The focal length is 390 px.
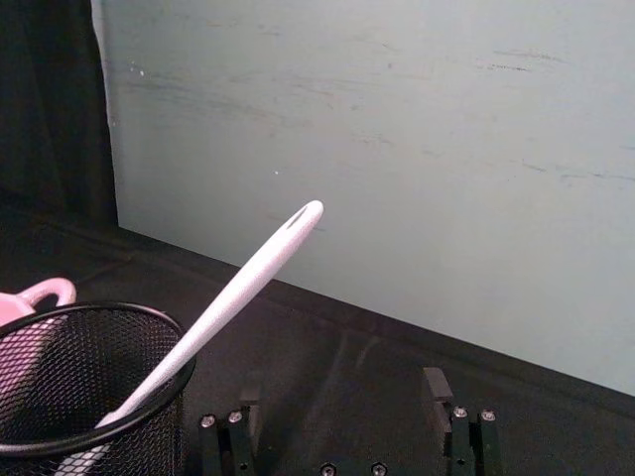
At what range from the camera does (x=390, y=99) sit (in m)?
0.620

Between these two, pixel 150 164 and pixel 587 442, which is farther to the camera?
pixel 150 164

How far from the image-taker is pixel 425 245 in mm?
678

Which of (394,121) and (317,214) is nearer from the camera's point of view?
(317,214)

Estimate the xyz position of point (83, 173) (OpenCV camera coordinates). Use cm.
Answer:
(-49.4, -13.9, 82.2)

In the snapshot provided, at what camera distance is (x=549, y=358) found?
0.666m

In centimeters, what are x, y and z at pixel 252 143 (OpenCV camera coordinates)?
(-12.1, -18.0, 73.5)

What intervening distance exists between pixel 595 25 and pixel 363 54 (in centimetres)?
30.7

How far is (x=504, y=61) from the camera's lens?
21.51 inches

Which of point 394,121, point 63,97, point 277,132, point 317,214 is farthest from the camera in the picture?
point 63,97

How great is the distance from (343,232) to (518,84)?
360mm

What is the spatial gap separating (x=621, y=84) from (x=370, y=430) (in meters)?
0.547

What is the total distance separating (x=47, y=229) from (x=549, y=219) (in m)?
0.703

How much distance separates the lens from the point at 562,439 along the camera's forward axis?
11.31 inches

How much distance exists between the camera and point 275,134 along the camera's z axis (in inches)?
28.04

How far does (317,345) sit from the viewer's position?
35.0cm

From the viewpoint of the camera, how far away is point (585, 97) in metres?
0.526

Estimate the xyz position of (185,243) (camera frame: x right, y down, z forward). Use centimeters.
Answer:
(-29.6, 1.1, 87.6)

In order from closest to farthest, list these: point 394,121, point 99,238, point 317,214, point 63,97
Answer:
point 317,214, point 99,238, point 394,121, point 63,97

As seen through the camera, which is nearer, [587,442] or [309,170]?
[587,442]

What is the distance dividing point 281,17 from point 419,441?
64.0cm

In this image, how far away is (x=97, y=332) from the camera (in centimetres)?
20.3

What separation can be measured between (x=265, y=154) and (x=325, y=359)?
486mm
